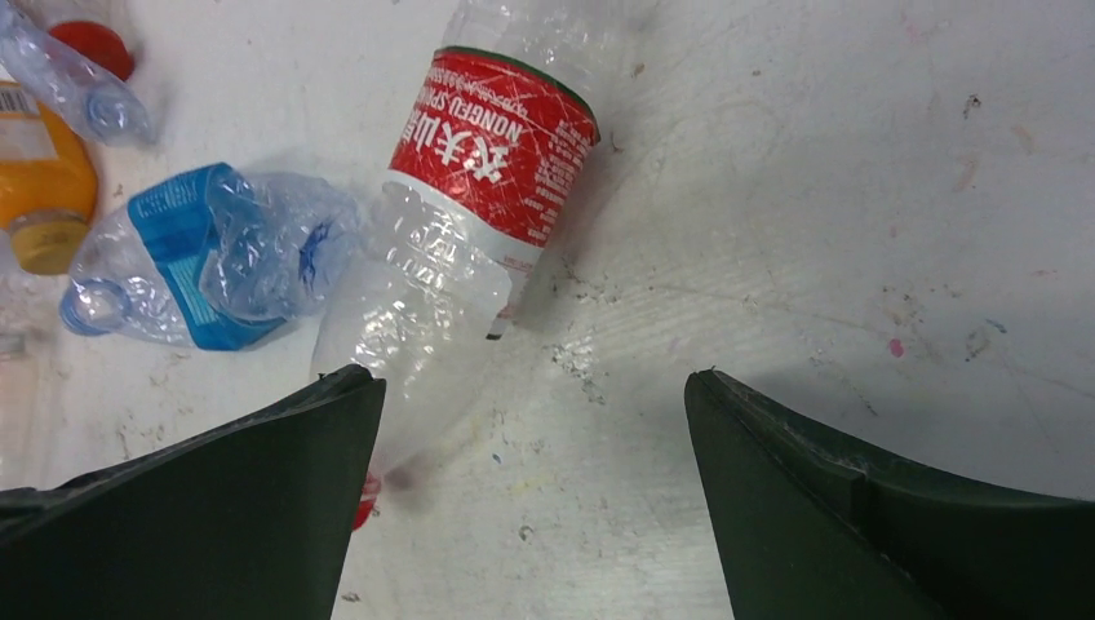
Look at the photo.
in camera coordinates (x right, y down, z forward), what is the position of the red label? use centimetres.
(-1.3, -5.5, 17.5)

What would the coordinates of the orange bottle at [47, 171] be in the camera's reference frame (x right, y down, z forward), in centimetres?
(-30.8, -8.6, 34.3)

